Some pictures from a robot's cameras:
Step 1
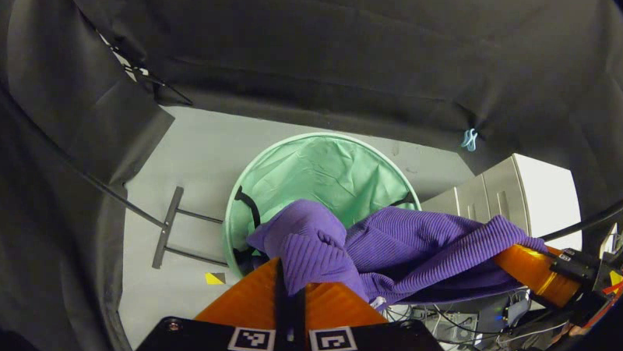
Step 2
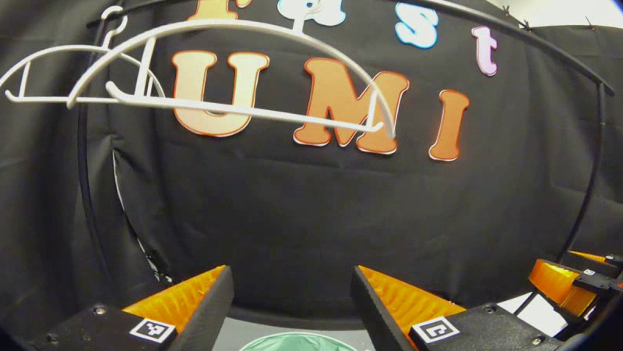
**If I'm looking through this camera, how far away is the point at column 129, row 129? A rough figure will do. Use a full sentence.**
The point at column 129, row 129 has a depth from the camera of 682 mm.

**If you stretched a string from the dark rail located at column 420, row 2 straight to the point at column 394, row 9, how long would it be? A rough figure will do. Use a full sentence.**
The segment joining the dark rail located at column 420, row 2 and the point at column 394, row 9 has a length of 707 mm.

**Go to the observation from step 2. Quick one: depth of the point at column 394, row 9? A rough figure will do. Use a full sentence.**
From where the picture was taken, the point at column 394, row 9 is about 674 mm away.

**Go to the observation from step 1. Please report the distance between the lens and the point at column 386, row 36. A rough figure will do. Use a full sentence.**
The distance from the camera to the point at column 386, row 36 is 547 mm.

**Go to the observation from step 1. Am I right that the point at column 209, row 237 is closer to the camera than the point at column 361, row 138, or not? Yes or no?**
Yes

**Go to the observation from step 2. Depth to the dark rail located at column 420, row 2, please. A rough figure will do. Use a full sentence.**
The dark rail located at column 420, row 2 lies at roughly 182 mm from the camera.

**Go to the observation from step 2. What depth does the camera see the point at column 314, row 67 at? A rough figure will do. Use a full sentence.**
Looking through the camera, the point at column 314, row 67 is about 699 mm away.

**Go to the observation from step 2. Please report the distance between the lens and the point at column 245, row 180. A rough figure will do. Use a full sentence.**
The depth of the point at column 245, row 180 is 811 mm.

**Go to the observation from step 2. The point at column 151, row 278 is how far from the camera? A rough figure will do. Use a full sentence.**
The depth at the point at column 151, row 278 is 816 mm.

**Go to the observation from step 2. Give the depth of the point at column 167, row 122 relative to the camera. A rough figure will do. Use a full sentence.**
The camera is separated from the point at column 167, row 122 by 742 mm.

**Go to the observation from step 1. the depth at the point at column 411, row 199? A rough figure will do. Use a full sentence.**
Along the camera's viewing axis, the point at column 411, row 199 is 487 mm out.

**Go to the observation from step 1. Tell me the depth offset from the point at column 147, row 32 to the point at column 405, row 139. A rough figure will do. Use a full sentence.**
The distance from the camera to the point at column 405, row 139 minus the distance to the point at column 147, row 32 comes out to 485 mm.

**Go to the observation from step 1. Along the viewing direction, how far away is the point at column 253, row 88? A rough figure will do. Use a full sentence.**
The point at column 253, row 88 is at a depth of 750 mm.

